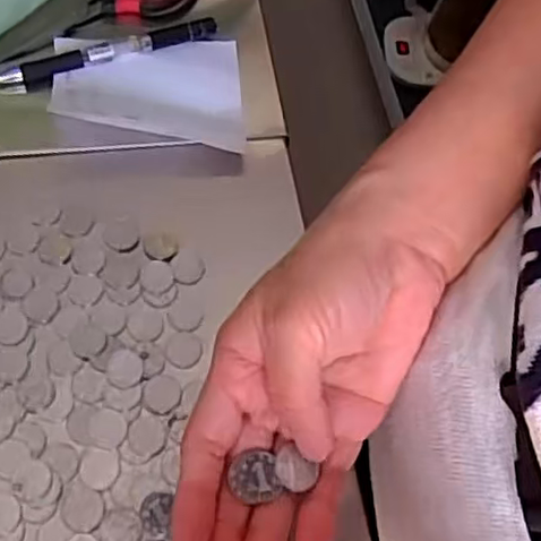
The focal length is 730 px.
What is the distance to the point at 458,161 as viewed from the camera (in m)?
0.289

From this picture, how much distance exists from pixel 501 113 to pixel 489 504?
0.143 m

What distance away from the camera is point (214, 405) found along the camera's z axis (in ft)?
0.941

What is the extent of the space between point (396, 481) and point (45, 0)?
0.354 meters

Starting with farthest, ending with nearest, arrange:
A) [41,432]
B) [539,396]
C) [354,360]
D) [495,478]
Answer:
[41,432], [354,360], [495,478], [539,396]

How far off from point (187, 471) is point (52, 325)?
120mm

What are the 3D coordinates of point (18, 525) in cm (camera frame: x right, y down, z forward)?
(-11.2, 11.3, 31.6)

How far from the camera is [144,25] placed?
0.462 meters

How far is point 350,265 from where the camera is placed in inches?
10.78

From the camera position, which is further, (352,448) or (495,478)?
(352,448)

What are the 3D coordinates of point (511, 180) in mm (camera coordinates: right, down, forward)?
(91, -35, 291)

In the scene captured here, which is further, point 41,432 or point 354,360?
point 41,432

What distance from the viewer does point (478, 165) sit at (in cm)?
29.0

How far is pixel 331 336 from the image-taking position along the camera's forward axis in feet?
0.891

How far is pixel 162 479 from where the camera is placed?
1.090ft

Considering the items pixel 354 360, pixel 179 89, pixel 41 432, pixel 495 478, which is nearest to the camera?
pixel 495 478

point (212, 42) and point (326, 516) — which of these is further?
point (212, 42)

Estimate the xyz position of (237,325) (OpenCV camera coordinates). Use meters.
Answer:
(-0.014, 0.022, 0.292)

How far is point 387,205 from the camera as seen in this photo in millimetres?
284

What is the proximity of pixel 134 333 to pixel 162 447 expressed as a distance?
59mm

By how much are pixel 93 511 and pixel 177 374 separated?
0.240 feet

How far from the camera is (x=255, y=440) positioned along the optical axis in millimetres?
294

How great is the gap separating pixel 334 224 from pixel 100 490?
161mm
